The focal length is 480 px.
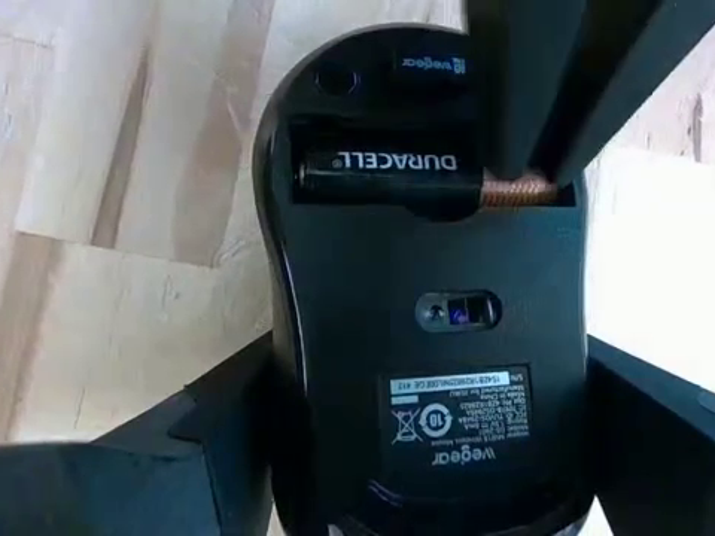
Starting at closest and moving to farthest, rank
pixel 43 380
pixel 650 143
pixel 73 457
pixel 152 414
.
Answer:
1. pixel 73 457
2. pixel 152 414
3. pixel 43 380
4. pixel 650 143

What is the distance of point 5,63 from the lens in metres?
0.11

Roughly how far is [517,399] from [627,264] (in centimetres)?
7.4

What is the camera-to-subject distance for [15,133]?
110mm

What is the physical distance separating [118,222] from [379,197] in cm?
6.6

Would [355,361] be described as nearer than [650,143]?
Yes

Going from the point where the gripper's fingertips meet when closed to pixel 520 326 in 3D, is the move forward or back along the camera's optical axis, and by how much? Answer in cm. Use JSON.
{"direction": "back", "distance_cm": 3.0}

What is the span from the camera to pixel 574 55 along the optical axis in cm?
7.1

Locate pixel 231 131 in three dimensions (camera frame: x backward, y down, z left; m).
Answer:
(-0.116, -0.032, 0.029)

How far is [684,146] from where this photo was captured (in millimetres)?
133

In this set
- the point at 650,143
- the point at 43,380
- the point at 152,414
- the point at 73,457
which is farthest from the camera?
the point at 650,143

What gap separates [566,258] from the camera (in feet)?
0.26

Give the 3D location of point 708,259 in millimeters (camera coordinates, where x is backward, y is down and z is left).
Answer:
(-132, -2, -101)

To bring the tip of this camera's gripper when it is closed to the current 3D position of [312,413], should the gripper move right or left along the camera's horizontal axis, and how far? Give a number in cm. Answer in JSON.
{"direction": "left", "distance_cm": 2.5}

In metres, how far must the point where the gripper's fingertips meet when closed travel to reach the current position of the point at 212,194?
0.06

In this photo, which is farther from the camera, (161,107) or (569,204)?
(161,107)

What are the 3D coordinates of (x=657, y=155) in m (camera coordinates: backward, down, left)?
(-0.131, -0.032, -0.086)

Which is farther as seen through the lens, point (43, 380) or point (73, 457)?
point (43, 380)

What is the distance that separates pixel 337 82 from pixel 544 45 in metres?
0.03

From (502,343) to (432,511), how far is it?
0.094ft

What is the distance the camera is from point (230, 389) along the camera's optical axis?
0.08 meters

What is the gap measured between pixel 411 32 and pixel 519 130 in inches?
1.10

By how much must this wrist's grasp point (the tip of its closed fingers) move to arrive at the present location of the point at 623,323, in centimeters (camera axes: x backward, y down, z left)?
(-1.9, -0.3, -5.5)

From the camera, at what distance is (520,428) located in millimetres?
77

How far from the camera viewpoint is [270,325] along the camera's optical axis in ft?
0.38

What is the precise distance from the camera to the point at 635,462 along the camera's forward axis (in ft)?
0.24

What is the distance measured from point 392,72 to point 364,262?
33 mm
